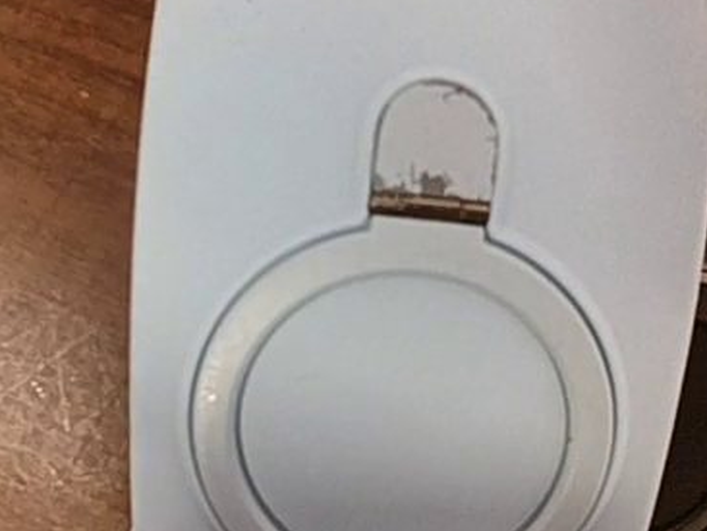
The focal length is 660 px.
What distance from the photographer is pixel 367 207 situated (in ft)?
0.254

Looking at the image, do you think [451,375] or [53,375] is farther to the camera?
[53,375]

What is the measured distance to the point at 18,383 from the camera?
105mm

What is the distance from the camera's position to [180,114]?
78 mm

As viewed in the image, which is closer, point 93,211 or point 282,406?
point 282,406

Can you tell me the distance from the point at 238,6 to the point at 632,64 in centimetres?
5.0

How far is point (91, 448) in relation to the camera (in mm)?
108

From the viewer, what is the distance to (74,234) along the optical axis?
0.338ft

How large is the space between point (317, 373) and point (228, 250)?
1.9cm

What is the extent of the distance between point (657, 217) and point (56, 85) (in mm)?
94

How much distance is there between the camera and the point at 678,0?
7.2cm

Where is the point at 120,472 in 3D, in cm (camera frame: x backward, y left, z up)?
(-10.9, 4.2, -3.7)

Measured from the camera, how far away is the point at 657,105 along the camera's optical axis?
7.4 centimetres

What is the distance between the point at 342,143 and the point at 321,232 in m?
0.011

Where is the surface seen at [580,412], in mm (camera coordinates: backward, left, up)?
(-78, -29, -19)

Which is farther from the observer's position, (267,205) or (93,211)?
(93,211)

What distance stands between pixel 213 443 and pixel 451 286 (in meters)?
0.036

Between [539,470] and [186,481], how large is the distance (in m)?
0.047

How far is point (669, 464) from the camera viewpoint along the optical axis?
0.363 ft

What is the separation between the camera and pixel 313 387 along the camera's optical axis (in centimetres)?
8.0

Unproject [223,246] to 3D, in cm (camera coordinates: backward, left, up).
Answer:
(-7.9, 1.6, 0.2)
